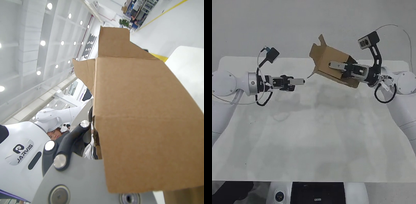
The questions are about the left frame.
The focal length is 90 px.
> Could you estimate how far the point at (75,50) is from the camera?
About 6.37 m.
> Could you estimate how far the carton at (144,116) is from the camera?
About 0.06 m.
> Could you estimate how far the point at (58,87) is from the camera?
About 6.10 m.
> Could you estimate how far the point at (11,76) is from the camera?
About 3.61 m.
